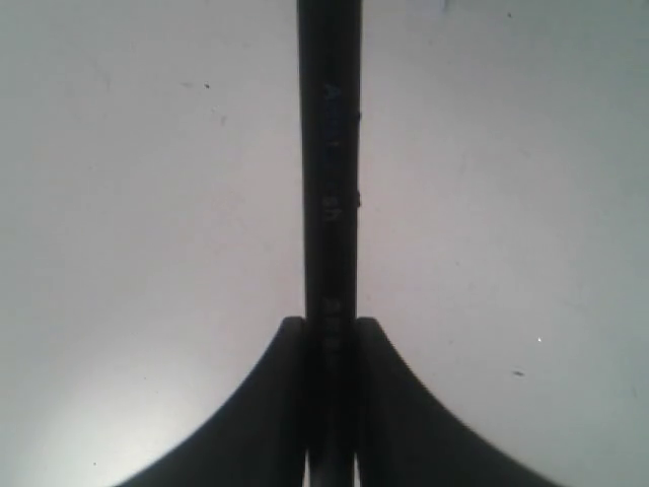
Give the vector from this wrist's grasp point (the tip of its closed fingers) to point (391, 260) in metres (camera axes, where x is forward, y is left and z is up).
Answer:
(0.107, -0.030, 0.014)

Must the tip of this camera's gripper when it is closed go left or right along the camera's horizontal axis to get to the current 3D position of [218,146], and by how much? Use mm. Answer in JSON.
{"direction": "left", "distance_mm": 48}

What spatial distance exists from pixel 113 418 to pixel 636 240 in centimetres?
31.1

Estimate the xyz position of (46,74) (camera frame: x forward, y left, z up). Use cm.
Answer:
(22.2, 12.2, 6.4)

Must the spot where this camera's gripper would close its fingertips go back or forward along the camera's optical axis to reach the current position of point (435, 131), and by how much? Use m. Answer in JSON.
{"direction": "forward", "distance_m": 0.077}

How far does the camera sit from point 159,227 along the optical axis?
0.25 m

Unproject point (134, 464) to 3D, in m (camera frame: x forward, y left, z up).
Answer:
(0.343, 0.128, -0.165)

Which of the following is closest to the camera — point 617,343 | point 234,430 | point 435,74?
point 234,430

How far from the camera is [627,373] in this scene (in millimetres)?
227

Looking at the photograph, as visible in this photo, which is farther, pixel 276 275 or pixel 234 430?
pixel 276 275

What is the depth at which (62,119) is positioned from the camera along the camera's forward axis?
23.0 cm

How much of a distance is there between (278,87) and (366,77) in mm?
36

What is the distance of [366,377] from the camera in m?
0.09

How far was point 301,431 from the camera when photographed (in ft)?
0.23

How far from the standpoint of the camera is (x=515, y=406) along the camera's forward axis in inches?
9.82

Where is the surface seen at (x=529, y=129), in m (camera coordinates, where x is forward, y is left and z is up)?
(0.189, -0.078, 0.034)

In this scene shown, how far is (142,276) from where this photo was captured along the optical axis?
0.26m

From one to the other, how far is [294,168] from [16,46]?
0.433ft

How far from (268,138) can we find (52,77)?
0.10 metres

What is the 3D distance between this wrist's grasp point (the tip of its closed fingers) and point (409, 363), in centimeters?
14.4

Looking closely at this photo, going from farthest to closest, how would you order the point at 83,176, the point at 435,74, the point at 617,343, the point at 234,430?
1. the point at 83,176
2. the point at 617,343
3. the point at 435,74
4. the point at 234,430

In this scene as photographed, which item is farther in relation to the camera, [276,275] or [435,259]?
[276,275]

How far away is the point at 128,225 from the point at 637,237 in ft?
0.74

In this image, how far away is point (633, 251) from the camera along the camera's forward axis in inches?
7.94

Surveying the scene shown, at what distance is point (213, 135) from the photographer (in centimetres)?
21.8

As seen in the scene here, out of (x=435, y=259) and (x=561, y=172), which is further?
(x=435, y=259)

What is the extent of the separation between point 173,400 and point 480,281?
19.6cm
